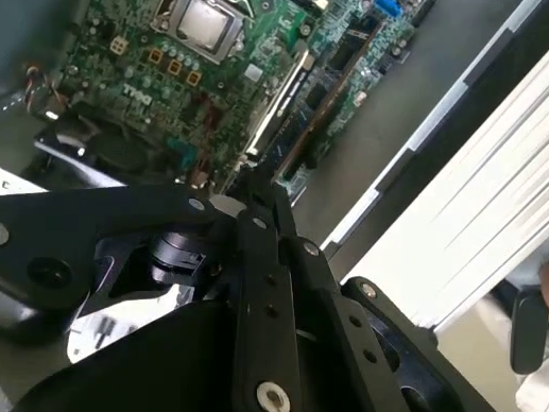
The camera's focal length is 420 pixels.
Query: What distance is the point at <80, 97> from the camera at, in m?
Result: 0.36 meters
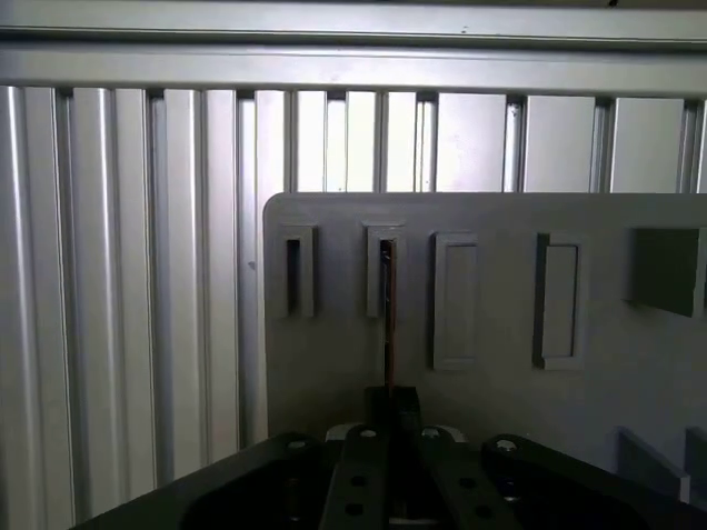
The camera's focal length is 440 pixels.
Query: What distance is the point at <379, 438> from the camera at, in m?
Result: 0.12 meters
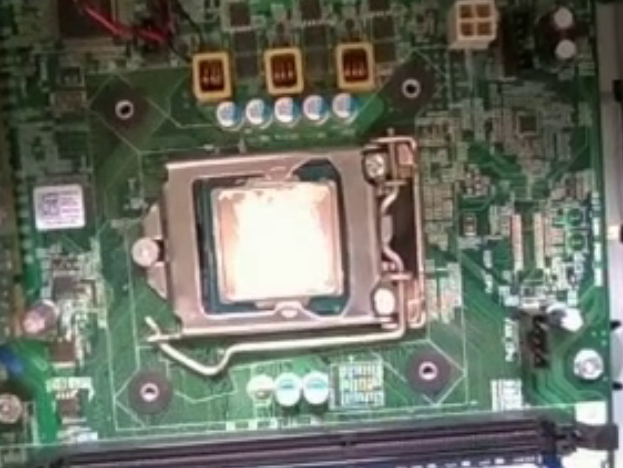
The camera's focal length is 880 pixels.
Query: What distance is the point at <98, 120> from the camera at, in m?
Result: 0.23 meters
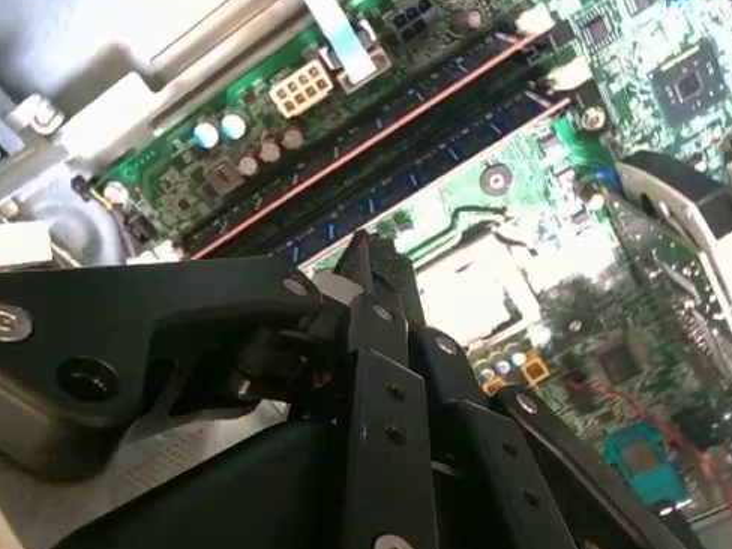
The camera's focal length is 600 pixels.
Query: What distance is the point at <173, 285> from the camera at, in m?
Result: 0.09 meters
